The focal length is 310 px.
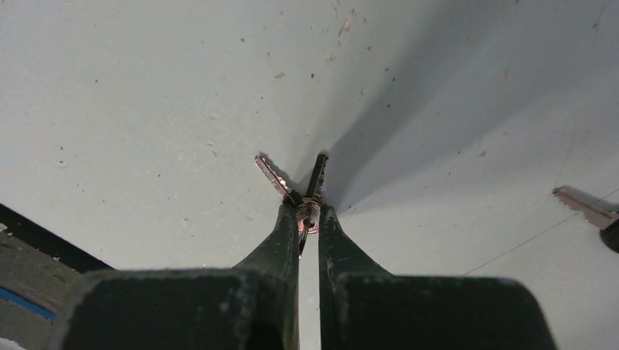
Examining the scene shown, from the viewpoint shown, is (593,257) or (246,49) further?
(593,257)

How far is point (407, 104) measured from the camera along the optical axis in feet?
0.393

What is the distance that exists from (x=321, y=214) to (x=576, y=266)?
0.132m

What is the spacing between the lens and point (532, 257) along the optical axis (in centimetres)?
15.3

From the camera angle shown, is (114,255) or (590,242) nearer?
(590,242)

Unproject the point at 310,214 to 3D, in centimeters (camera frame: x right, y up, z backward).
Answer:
(-0.1, -1.5, -12.9)

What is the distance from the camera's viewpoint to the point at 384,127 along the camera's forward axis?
12.6 centimetres

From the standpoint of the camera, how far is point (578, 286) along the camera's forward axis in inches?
6.31

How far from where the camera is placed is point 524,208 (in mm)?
139

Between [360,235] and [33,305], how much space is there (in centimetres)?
22.9

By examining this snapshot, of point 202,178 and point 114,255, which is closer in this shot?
point 202,178

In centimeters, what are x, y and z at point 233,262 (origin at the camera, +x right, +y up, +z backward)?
(-4.4, -4.8, -17.5)

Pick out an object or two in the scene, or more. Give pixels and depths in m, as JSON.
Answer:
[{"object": "loose key", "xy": [584, 206], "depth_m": 0.134}]

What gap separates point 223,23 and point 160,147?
0.206 ft

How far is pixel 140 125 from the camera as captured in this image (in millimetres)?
136

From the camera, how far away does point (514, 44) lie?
0.106 meters

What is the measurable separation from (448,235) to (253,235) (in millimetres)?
97

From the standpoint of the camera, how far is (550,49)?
0.347 ft
